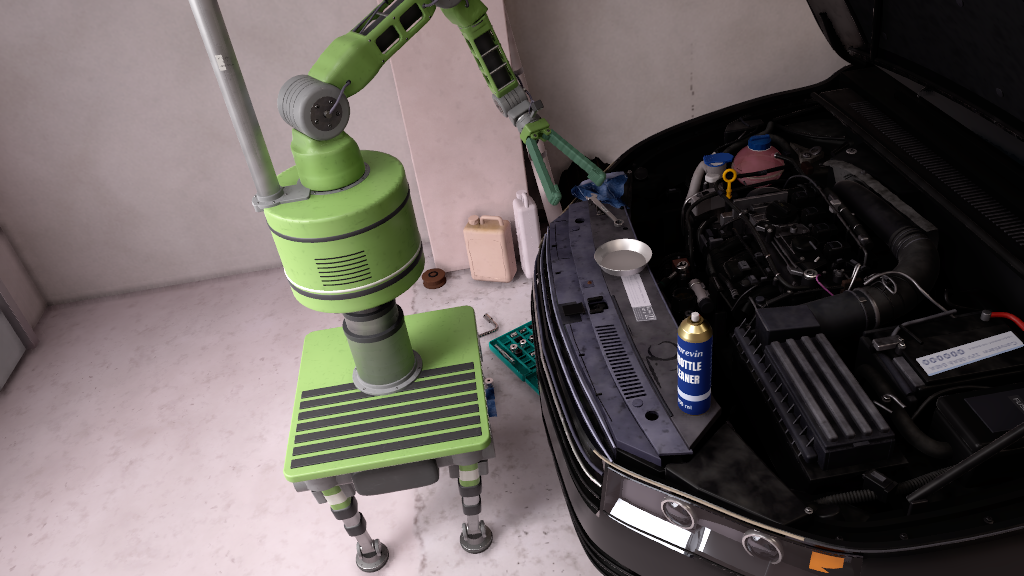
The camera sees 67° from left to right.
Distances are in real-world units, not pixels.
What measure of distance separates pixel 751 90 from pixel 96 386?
9.909 ft

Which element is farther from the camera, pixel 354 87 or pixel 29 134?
pixel 29 134

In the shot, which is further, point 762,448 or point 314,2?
point 314,2

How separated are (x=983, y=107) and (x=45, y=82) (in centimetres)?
323.1

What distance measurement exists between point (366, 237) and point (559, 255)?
624 millimetres

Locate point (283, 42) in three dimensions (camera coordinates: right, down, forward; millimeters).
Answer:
(-907, -974, 3096)

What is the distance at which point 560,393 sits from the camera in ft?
6.615

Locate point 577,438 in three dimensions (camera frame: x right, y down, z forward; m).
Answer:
(0.146, 0.336, 1.742)

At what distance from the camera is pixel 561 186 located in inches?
139.70

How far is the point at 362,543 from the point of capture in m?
2.224

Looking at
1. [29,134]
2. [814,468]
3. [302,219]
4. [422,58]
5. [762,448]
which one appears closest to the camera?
[814,468]

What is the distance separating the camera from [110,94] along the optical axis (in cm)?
313.4

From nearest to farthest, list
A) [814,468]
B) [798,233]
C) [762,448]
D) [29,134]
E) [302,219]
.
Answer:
[814,468] < [302,219] < [798,233] < [762,448] < [29,134]

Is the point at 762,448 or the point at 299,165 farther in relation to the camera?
the point at 762,448

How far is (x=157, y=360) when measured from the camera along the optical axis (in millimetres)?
3213

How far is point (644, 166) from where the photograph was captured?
255.6 centimetres

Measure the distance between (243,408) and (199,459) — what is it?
10.04 inches

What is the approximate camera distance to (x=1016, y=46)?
150.9 centimetres

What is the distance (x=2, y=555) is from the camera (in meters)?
2.484

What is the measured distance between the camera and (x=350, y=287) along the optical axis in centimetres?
180.1

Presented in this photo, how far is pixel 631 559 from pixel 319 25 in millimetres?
2365

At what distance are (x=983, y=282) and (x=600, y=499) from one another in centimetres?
106.1

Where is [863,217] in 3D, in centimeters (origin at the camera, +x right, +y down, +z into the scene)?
(90.9, -18.2, 201.6)
